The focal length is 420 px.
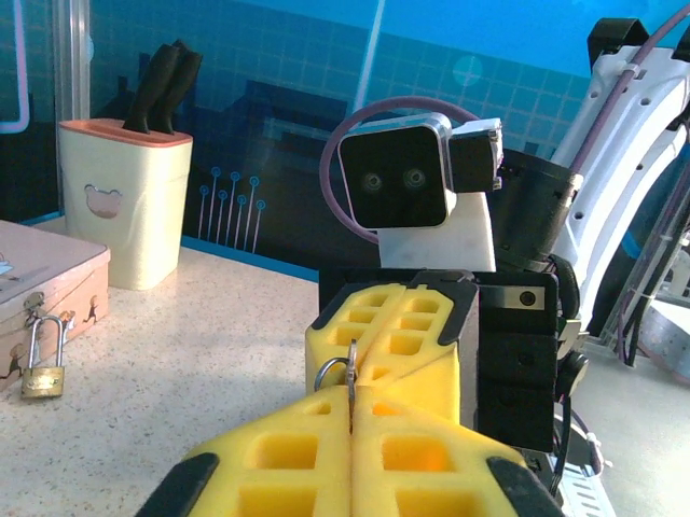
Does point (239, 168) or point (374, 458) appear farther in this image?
point (239, 168)

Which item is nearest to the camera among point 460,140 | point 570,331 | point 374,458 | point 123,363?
point 374,458

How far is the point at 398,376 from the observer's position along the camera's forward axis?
0.360 feet

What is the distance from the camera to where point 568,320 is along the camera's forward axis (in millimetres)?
288

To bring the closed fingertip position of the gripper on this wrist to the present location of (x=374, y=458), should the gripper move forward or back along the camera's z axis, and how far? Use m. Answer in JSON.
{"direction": "back", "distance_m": 0.031}

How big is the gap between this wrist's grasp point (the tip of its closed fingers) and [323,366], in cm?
2.6

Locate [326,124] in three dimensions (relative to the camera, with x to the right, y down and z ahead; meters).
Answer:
(-0.031, -0.222, 0.695)

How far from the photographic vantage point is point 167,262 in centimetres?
61.6

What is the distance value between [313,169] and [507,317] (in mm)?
596

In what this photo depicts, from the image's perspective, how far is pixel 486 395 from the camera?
0.165 metres

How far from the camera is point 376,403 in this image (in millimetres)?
81

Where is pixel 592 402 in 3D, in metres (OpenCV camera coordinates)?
(0.327, 0.191, 0.550)

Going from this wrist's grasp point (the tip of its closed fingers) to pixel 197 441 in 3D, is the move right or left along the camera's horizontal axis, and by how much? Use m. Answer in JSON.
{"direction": "left", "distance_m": 0.129}

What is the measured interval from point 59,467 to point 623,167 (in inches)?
18.68

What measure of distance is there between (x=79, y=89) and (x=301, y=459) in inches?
34.04

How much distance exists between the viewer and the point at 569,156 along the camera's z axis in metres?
0.310

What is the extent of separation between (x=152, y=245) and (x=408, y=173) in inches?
18.98

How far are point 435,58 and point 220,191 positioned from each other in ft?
1.404

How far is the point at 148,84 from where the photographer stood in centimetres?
52.6

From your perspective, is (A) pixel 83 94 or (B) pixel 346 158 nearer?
(B) pixel 346 158

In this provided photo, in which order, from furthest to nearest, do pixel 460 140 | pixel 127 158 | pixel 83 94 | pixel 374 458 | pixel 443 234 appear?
pixel 83 94 > pixel 127 158 > pixel 443 234 > pixel 460 140 > pixel 374 458

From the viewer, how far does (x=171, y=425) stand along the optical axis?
0.372 meters

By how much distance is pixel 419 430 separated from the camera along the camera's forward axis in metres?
0.070

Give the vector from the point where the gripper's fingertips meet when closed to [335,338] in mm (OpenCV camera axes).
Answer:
(-4, -8, 43)

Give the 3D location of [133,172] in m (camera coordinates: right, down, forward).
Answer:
(-0.256, -0.103, 0.505)

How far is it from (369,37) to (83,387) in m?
0.593

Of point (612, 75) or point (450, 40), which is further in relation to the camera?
point (450, 40)
